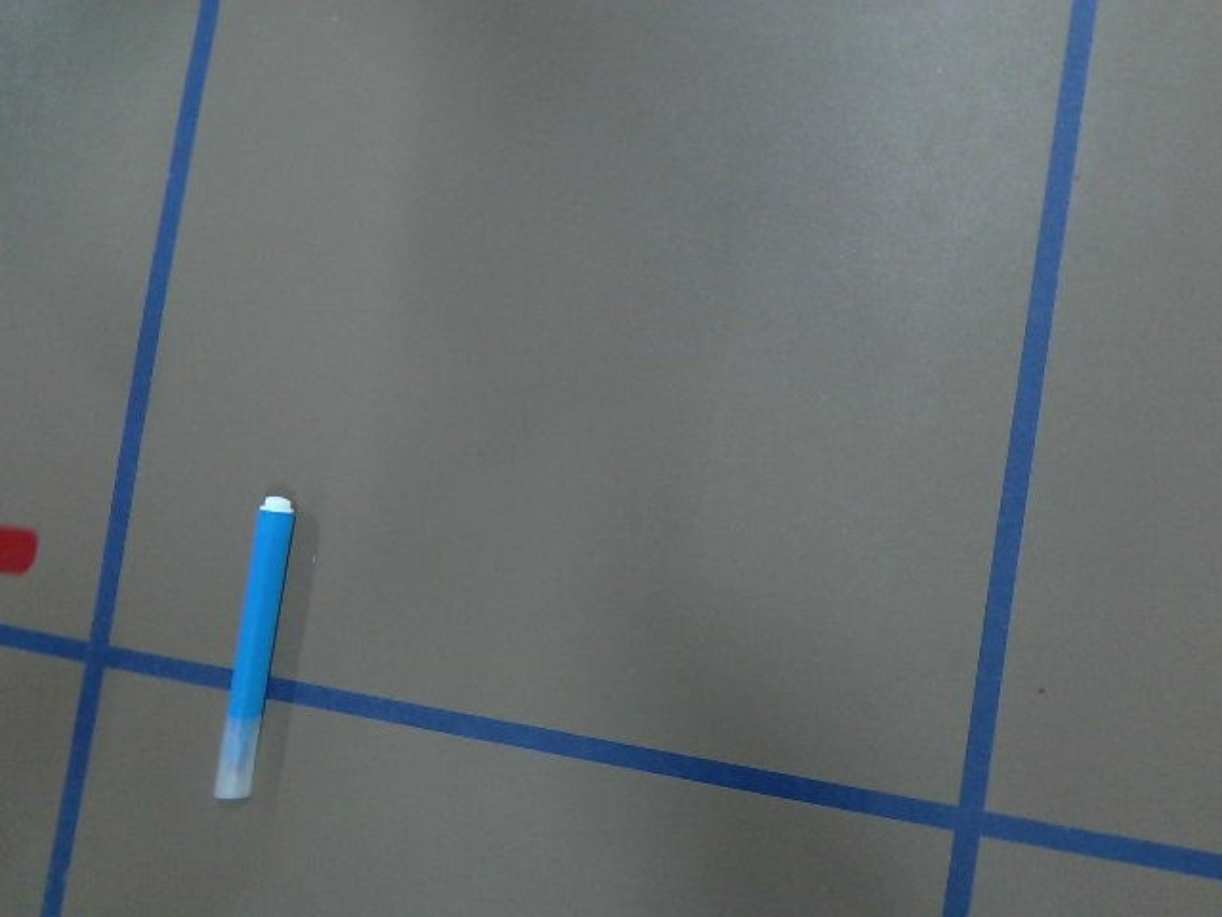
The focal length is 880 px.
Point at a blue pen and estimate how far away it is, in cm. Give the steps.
Pixel: (273, 530)
Edge pixels: (231, 797), (279, 498)
Size in the image = √((279 - 231)² + (797 - 498)²) = 303 px
True size ≈ 13.4 cm
Depth = focal length × true size / size in the image = 880 × 13.4 / 303 = 38.9 cm
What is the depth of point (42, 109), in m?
0.436
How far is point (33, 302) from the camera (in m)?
0.429
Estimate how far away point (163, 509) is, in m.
0.413
